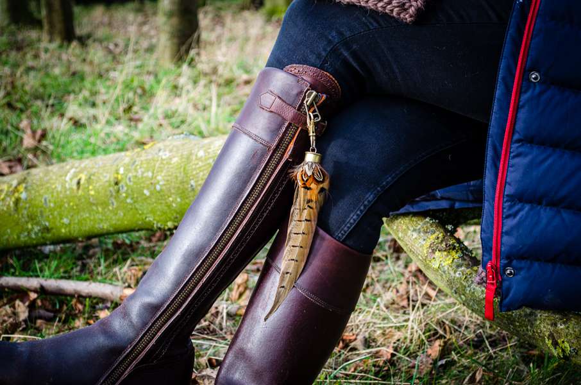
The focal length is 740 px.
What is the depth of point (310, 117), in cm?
87.7
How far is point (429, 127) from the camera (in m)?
0.901
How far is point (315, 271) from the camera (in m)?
0.879
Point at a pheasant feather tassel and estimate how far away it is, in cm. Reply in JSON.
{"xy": [301, 223], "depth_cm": 87.2}
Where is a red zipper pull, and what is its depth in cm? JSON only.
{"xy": [490, 291], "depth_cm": 84.4}
